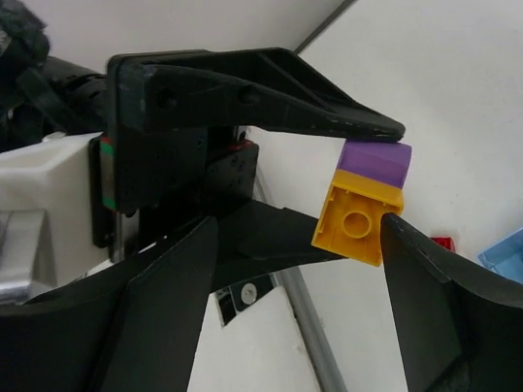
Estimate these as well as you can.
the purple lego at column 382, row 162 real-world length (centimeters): 3.1
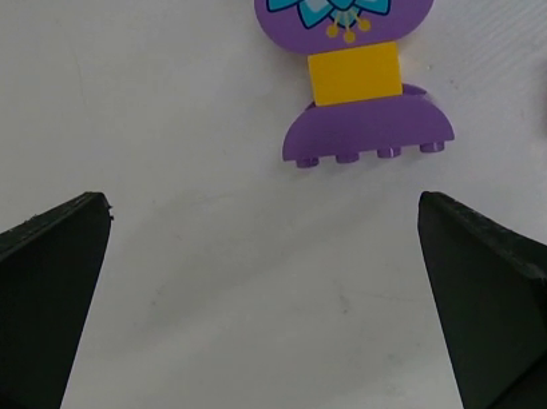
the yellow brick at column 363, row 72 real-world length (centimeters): 3.1
